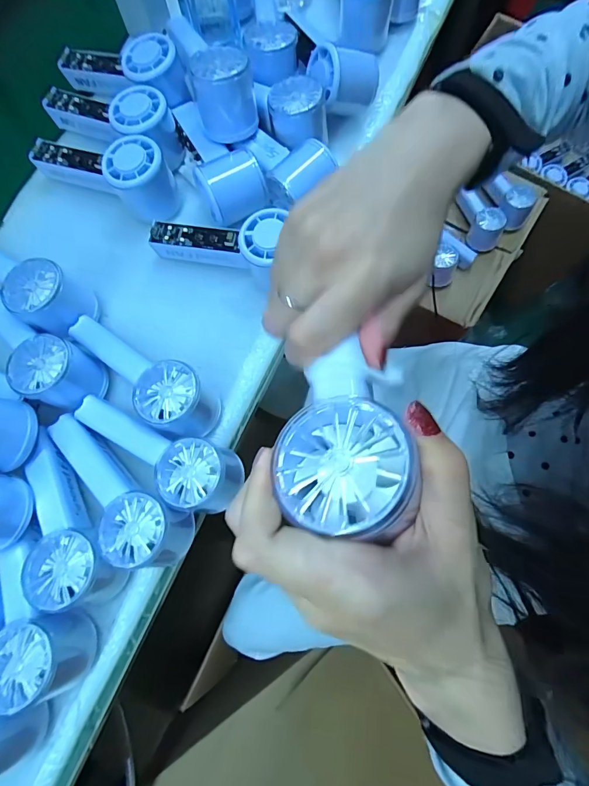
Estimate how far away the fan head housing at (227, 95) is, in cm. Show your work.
Edge pixels: (214, 45), (236, 143)
Real size ≈ 9.7 cm
Size in pixels = √((236 - 214)² + (143 - 45)²) = 100 px
Focal length ≈ 390 px
Depth = focal length × real size / size in pixels = 390 × 9.7 / 100 = 37.8 cm
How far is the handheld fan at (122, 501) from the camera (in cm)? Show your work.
Edge pixels: (48, 431), (189, 548)
Real size ≈ 15.2 cm
Size in pixels = √((189 - 48)² + (548 - 431)²) = 183 px
Depth = focal length × real size / size in pixels = 390 × 15.2 / 183 = 32.4 cm
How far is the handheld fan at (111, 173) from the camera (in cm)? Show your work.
Edge pixels: (36, 141), (181, 210)
Real size ≈ 16.3 cm
Size in pixels = √((181 - 36)² + (210 - 141)²) = 161 px
Depth = focal length × real size / size in pixels = 390 × 16.3 / 161 = 39.5 cm
